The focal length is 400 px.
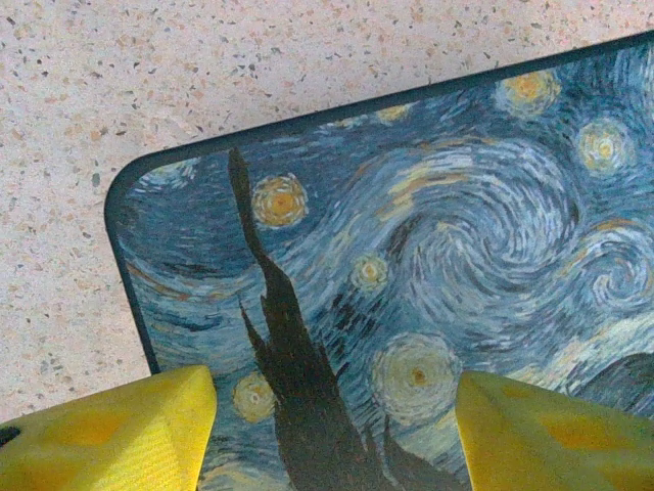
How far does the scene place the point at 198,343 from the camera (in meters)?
0.09

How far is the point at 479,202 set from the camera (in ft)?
0.33

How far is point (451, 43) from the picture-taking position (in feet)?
0.57

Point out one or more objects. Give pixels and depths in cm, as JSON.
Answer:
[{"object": "painted lid", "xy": [429, 257], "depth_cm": 9.9}]

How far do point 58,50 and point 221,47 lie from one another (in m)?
0.06

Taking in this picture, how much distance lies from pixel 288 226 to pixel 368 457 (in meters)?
0.06

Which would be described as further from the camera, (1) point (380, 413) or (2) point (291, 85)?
(2) point (291, 85)

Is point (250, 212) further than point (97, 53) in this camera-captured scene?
No

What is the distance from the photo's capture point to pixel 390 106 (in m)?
0.10

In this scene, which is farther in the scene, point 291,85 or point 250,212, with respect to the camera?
point 291,85

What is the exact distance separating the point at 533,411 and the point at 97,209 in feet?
0.53

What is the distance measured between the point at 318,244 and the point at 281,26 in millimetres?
115

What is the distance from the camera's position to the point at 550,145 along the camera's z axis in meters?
0.10

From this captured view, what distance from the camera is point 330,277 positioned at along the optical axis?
97 mm

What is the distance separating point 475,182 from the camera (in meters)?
0.10

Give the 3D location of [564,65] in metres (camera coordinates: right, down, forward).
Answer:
(0.061, -0.046, 0.101)

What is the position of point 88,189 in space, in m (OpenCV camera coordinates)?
(-0.096, -0.022, 0.158)

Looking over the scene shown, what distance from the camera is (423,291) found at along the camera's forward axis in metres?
0.10
